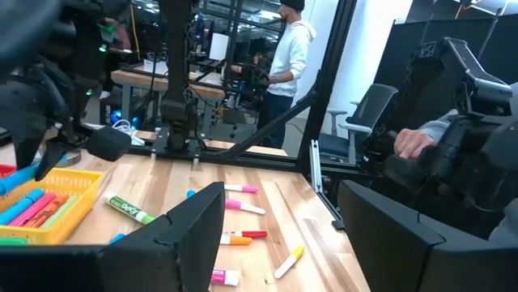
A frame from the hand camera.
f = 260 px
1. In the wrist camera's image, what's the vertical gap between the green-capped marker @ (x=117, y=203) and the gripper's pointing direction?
Moving 18.5 cm down aligns it.
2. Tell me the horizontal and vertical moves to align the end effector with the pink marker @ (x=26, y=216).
Approximately 34.5 cm left and 16.1 cm down.
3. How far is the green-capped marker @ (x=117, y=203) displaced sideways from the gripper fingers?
Something like 25.7 cm left.
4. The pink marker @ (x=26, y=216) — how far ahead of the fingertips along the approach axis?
Around 21.6 cm to go.
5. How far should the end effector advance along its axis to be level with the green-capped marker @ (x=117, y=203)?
29.1 cm more.
